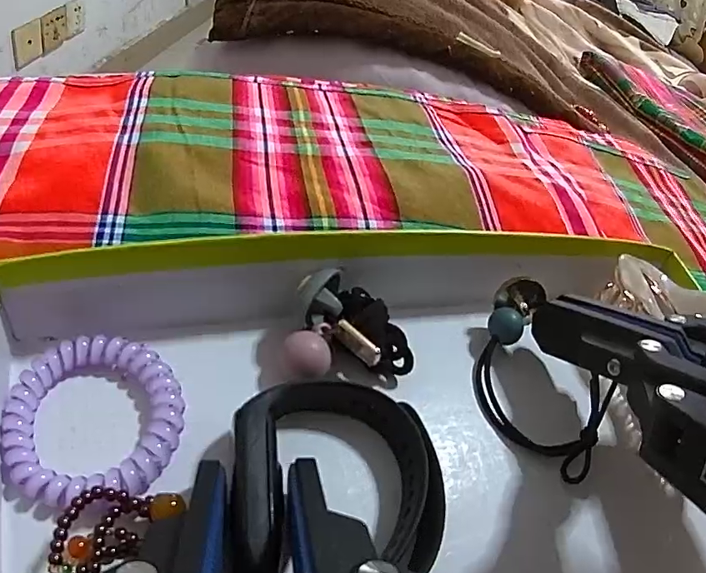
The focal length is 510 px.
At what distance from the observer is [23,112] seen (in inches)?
8.09

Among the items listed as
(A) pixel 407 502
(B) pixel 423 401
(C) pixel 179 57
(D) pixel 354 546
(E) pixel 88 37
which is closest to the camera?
(D) pixel 354 546

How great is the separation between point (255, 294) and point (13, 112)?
0.567 ft

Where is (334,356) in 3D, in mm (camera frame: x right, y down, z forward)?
(-5, 21, 155)

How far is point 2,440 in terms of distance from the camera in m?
0.10

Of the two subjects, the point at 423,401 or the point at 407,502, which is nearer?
the point at 407,502

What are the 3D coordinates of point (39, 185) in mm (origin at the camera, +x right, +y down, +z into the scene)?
(-122, -44, 174)

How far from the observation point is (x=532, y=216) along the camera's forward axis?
0.24 metres

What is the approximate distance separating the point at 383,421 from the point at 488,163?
0.17 metres

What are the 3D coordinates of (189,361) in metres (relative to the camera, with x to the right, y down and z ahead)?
(-0.047, 0.022, 0.142)

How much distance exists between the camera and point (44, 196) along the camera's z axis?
0.561 feet

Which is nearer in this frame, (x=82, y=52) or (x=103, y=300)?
(x=103, y=300)

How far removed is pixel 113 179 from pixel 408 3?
1.077 feet

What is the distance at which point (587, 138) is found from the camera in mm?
358

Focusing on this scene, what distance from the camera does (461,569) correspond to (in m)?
0.12

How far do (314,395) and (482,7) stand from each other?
0.56m

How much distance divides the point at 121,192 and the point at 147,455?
110 millimetres

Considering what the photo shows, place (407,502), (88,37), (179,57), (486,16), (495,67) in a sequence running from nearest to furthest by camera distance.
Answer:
(407,502), (495,67), (486,16), (88,37), (179,57)

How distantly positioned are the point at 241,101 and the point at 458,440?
0.19 meters

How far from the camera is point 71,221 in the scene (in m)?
0.17

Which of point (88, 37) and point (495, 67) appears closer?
point (495, 67)

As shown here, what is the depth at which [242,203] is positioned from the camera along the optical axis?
19.4 cm

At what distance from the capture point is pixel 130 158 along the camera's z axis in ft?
0.64
